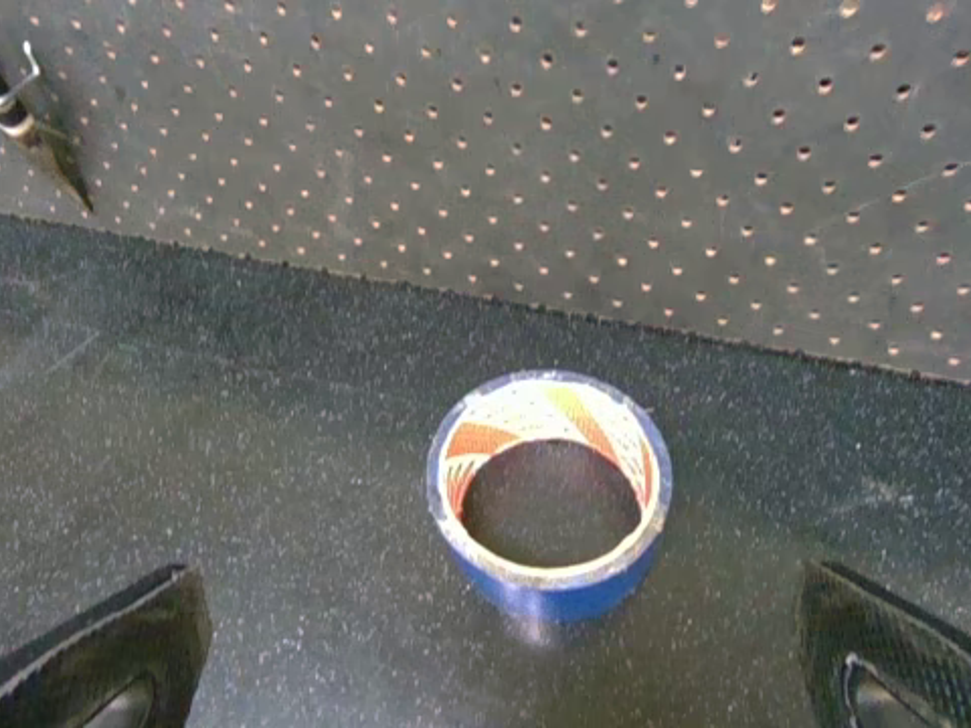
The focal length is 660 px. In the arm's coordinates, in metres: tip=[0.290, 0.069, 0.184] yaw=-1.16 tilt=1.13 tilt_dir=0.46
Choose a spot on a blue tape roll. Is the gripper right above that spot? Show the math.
Blue tape roll: at (545, 577)
Where the gripper would land: below the image
Offset right in the image ≈ 0.002 m
Offset up in the image ≈ 0.043 m
Image right, in the arm's axes = (cos(yaw), sin(yaw)) = (cos(-1.16), sin(-1.16)) = (0.399, -0.917)
Image up, in the arm's axes = (-sin(yaw), cos(yaw)) = (0.917, 0.399)
Move = offset right * image right + offset up * image up = 0.002 * (0.399, -0.917) + 0.043 * (0.917, 0.399) = (0.040, 0.015) m
Target = tip + move = (0.290, 0.069) + (0.040, 0.015) = (0.330, 0.084) m
Distance to move = sqrt(0.040^2 + 0.015^2) = 0.043 m
Lined up (within 0.02 m)? 0.043 >= 0.02, so no
